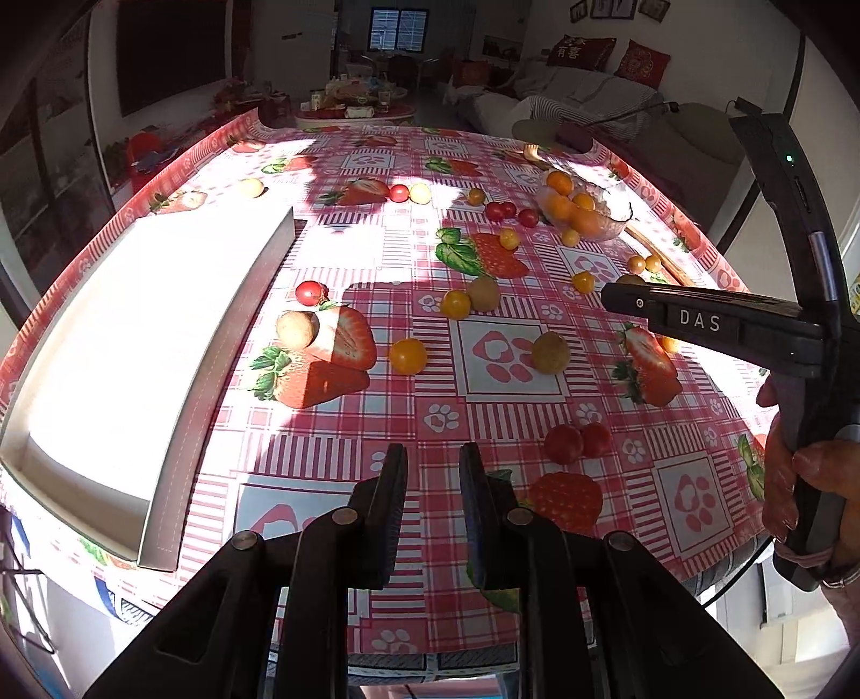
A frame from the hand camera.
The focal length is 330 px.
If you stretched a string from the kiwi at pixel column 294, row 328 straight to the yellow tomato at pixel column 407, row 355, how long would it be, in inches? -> 2.8 inches
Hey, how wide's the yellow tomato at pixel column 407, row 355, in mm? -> 22 millimeters
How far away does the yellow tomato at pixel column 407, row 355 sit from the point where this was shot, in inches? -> 7.4 inches
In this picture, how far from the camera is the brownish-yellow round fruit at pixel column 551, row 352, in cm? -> 19.9 centimeters
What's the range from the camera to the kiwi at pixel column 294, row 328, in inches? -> 7.3 inches
